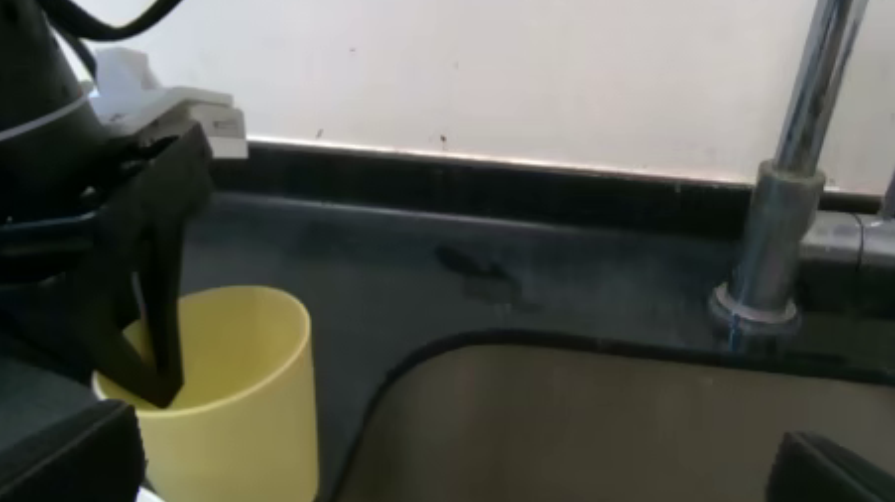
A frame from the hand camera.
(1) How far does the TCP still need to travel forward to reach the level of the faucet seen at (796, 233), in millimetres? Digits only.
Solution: 261
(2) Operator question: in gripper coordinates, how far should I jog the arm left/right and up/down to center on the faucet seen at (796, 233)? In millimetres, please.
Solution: right: 192 and down: 106
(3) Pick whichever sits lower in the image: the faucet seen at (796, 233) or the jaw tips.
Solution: the jaw tips
